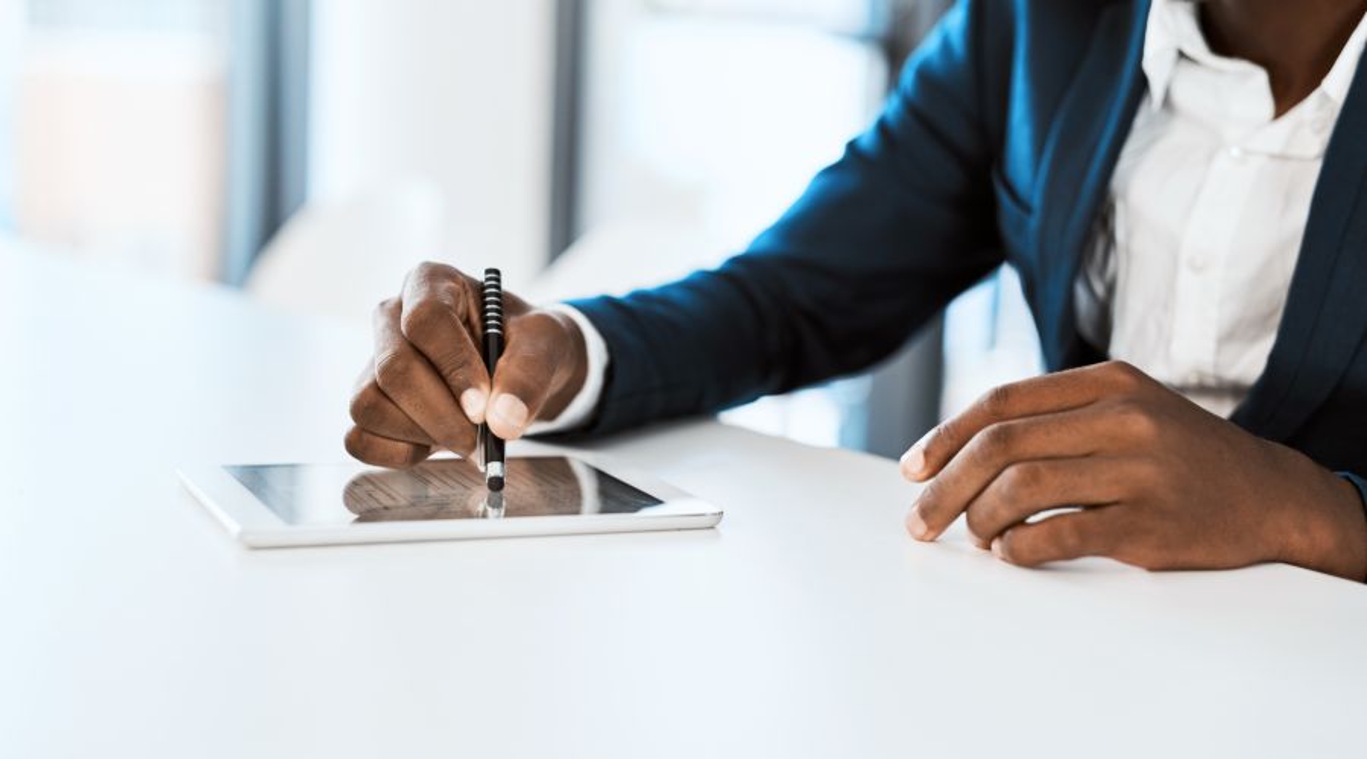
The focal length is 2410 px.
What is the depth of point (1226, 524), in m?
0.997
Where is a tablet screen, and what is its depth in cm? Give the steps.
Position in the image: (436, 491)
Endpoints: (239, 481), (658, 500)
Span in pixels = √((658 - 239)² + (500 - 481)²) = 419 px
Actual span ≈ 18.3 cm
Distance = focal length · actual span / span in pixels = 2410 · 18.3 / 419 = 105.3 cm
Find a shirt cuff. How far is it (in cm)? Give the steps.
Position in the image: (590, 380)
Endpoints: (568, 430), (591, 322)
Span in pixels = √((591 - 568)² + (430 - 322)²) = 110 px
Actual span ≈ 5.6 cm
Distance = focal length · actual span / span in pixels = 2410 · 5.6 / 110 = 122.7 cm
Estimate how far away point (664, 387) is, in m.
1.273
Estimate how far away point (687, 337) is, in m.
1.330
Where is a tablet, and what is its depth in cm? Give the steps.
Position in the image: (439, 500)
Endpoints: (184, 481), (717, 509)
Span in pixels = √((717 - 184)² + (509 - 481)²) = 534 px
Actual span ≈ 22.9 cm
Distance = focal length · actual span / span in pixels = 2410 · 22.9 / 534 = 103.4 cm
